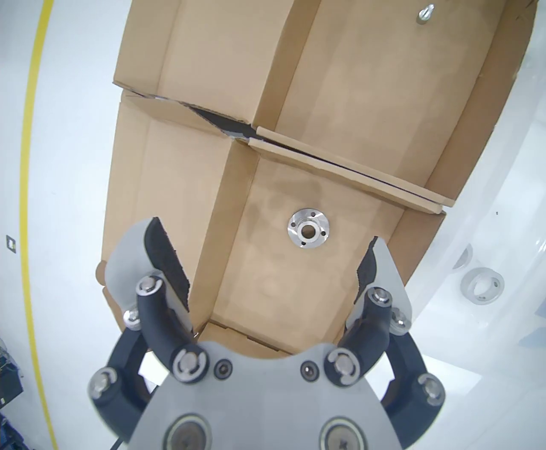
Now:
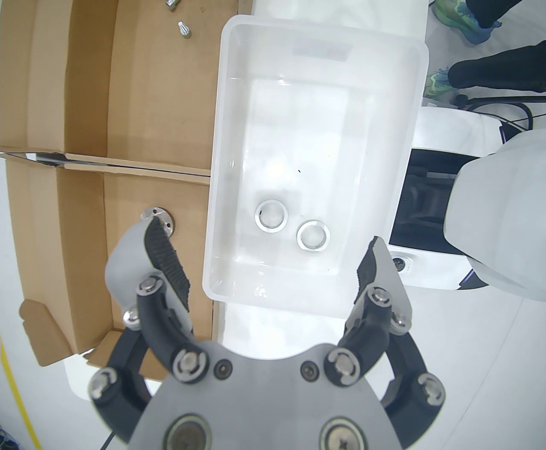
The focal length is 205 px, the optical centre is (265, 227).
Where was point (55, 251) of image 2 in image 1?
[194, 231]
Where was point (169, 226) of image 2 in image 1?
[324, 233]
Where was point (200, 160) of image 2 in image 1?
[388, 166]
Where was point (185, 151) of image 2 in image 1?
[373, 154]
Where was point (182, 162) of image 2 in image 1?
[365, 164]
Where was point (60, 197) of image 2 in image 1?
[225, 172]
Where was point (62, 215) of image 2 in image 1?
[219, 194]
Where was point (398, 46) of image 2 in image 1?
out of view
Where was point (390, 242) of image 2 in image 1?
hidden
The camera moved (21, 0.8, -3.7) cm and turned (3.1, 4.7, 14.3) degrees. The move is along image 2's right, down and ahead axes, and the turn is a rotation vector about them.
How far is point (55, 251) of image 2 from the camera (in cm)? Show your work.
Match in image 1: (194, 231)
Lens distortion: too large to triangulate
Depth by eye ≈ 28.6 cm
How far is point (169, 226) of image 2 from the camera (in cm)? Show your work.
Match in image 1: (324, 233)
Lens distortion: small
Without the rotation = (324, 233) rotated by (-3.1, -4.7, -14.3) degrees = (307, 231)
Shift in x = 307 - 169 = 138 px
Pixels from centre = 307 - 265 = 42 px
Depth = (focal length * move right - pixels from centre * move ahead) / shift = (205 * 21 - 42 * (-3.7)) / 138 = (4305 - (-155.4)) / 138 = 4460.4 / 138 = 32.3 cm
